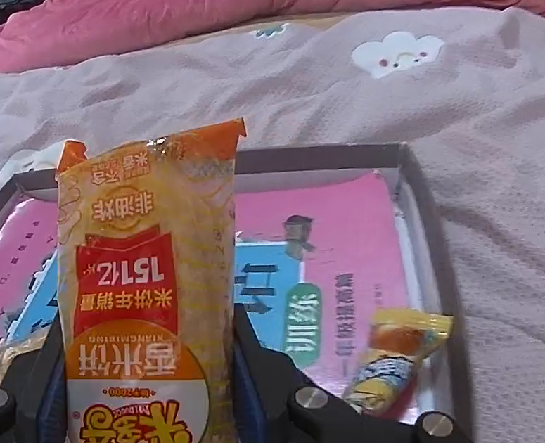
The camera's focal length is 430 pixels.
### Quick one: the surface at [198, 285] or the surface at [363, 206], which is farther out from the camera?
(A) the surface at [198, 285]
(B) the surface at [363, 206]
(B)

### Of the surface at [247, 240] and the surface at [278, 74], which sits deeper in the scene?
(A) the surface at [247, 240]
(B) the surface at [278, 74]
(B)

### What's the depth of the surface at [126, 140] in this frame?
(A) 8.8 centimetres
(B) 18.0 centimetres
(C) 76.6 centimetres
(D) 37.2 centimetres
(D)

### Going by depth from the camera, is the surface at [84, 192] the nearer one relative to the surface at [248, 294]?
(A) No
(B) Yes
(B)

### What distance separates the surface at [126, 140] from the surface at [84, 192]?
(A) 29.5 centimetres
(B) 15.2 centimetres
(A)

